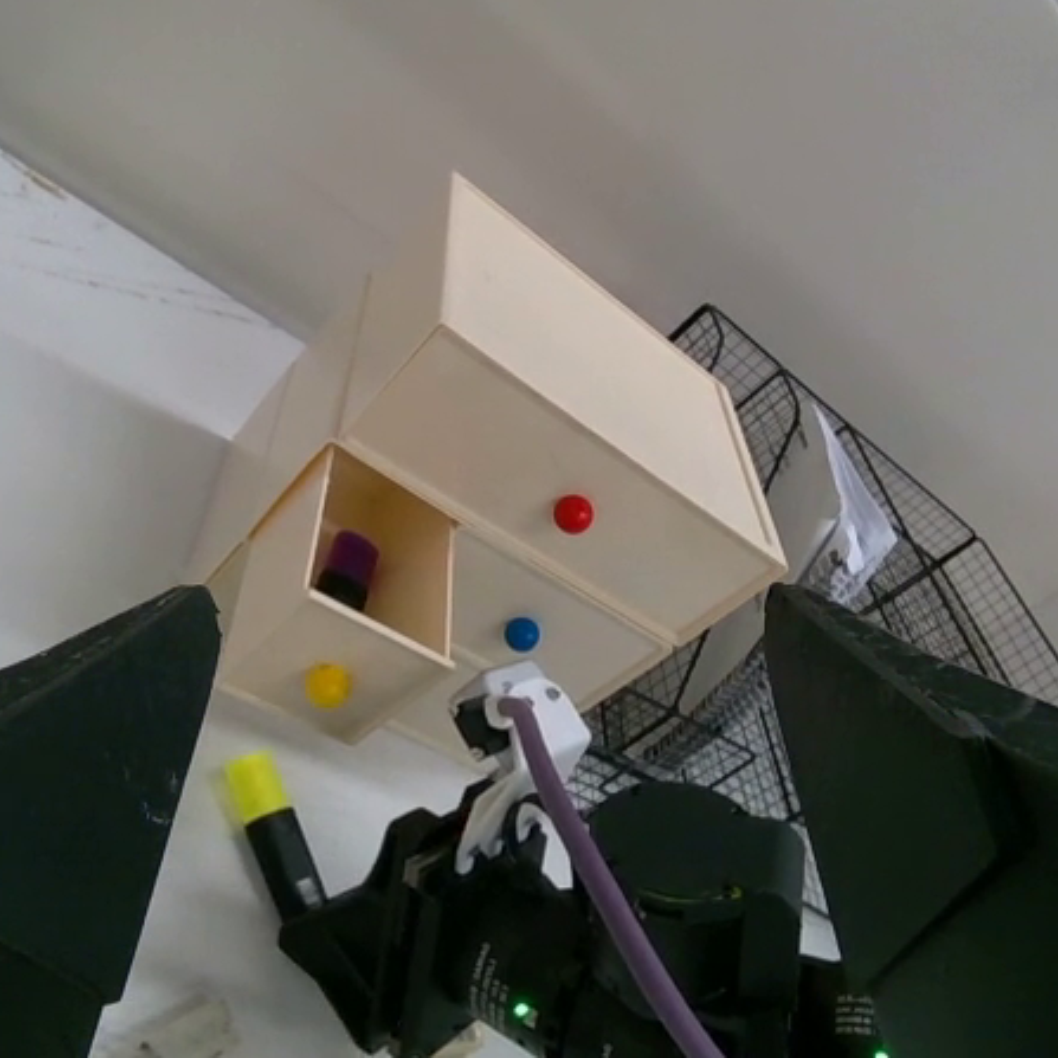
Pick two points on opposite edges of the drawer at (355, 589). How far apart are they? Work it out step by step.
Real span ≈ 12.1 cm
Opposite edges: (280, 706), (415, 497)
Apparent span = sqrt((415 - 280)^2 + (706 - 497)^2) = 249 px
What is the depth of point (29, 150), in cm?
68.2
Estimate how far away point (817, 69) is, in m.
0.661
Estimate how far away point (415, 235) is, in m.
0.496
